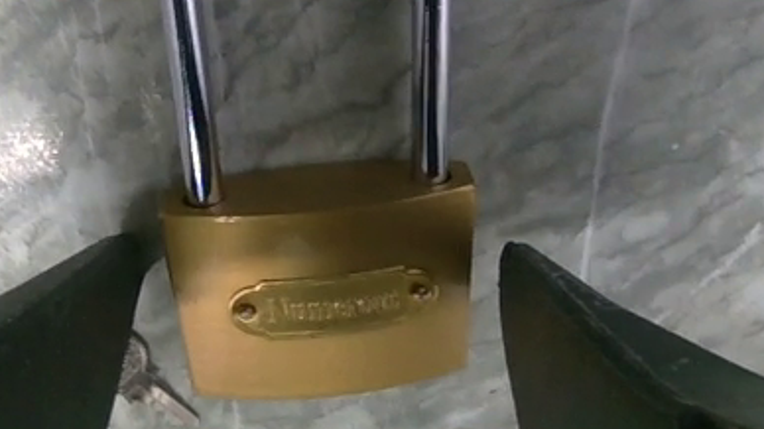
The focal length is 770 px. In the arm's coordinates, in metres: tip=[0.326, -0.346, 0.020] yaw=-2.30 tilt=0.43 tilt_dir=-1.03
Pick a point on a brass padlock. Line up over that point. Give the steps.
Brass padlock: pixel (318, 276)
Spot straight below the gripper: (317, 255)
Offset right in the picture ~ -0.001 m
Offset up in the picture ~ 0.001 m
Picture right, in the arm's axes = (cos(yaw), sin(yaw)) = (cos(-2.30), sin(-2.30)) = (-0.666, -0.746)
Picture up, in the arm's axes = (-sin(yaw), cos(yaw)) = (0.746, -0.666)
Move = offset right * picture right + offset up * picture up = -0.001 * (-0.666, -0.746) + 0.001 * (0.746, -0.666) = (0.001, 0.000) m
Target = tip + move = (0.326, -0.346) + (0.001, 0.000) = (0.327, -0.346) m
Distance to move = sqrt(0.001**2 + 0.000**2) = 0.001 m
Lined up already (within 0.02 m)? 0.001 < 0.02, so yes
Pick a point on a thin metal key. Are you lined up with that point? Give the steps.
Thin metal key: pixel (142, 384)
Spot straight below the gripper: (317, 255)
Offset right in the picture ~ -0.038 m
Offset up in the picture ~ -0.037 m
Picture right, in the arm's axes = (cos(yaw), sin(yaw)) = (cos(-2.30), sin(-2.30)) = (-0.666, -0.746)
Picture up, in the arm's axes = (-sin(yaw), cos(yaw)) = (0.746, -0.666)
Move = offset right * picture right + offset up * picture up = -0.038 * (-0.666, -0.746) + (-0.037) * (0.746, -0.666) = (-0.002, 0.053) m
Target = tip + move = (0.326, -0.346) + (-0.002, 0.053) = (0.324, -0.293) m
Distance to move = sqrt((-0.002)**2 + 0.053**2) = 0.053 m
Lined up (within 0.02 m)? 0.053 >= 0.02, so no
